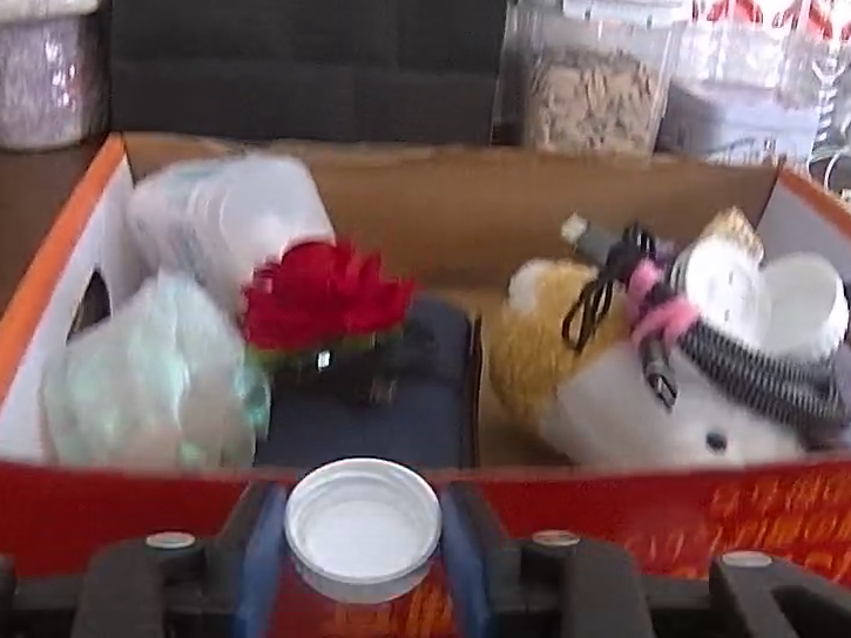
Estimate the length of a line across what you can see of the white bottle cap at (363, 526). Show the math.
Real size ≈ 2.2 cm
Edge pixels: (363, 459), (363, 604)
Size in the image = 604 - 459 = 145 px
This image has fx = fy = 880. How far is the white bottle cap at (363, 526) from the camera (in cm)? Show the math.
Distance = focal length · real size / size in the image = 880 · 2.2 / 145 = 13.4 cm
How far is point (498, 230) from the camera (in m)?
0.403
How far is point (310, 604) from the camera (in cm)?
20.2
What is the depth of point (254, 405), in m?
0.252
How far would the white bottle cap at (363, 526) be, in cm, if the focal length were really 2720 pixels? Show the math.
Distance = focal length · real size / size in the image = 2720 · 2.2 / 145 = 41.3 cm
